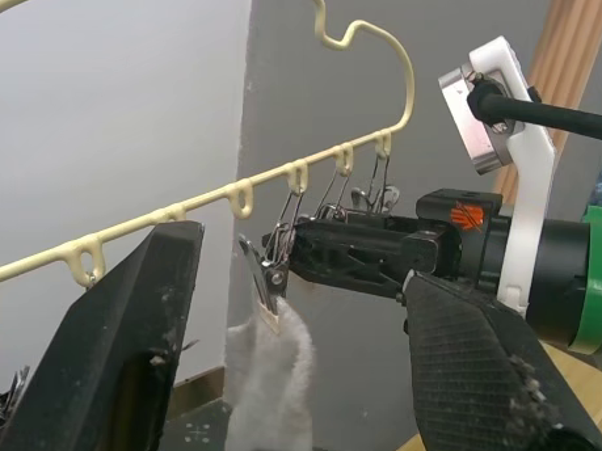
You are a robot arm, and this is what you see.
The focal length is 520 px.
does the spot at [87, 248] exceed 11 cm in distance from the camera
Reply YES or NO. YES
From where the camera is, is the spot at [517, 139] the more distant one compared to the spot at [167, 328]? Reply YES or NO. YES
Identify the one closer to the camera: the spot at [592, 403] or the spot at [491, 393]. Answer in a sentence. Of the spot at [592, 403] and the spot at [491, 393], the camera is closer to the spot at [491, 393].
What is the depth value of the spot at [175, 354] in cm? Answer in a sentence. In this image, the depth of the spot at [175, 354] is roughly 7 cm.
How far apart, point to point, are the spot at [175, 354] and the spot at [87, 248] in cm? Answer in a sentence. The actual distance between the spot at [175, 354] and the spot at [87, 248] is close to 10 cm.
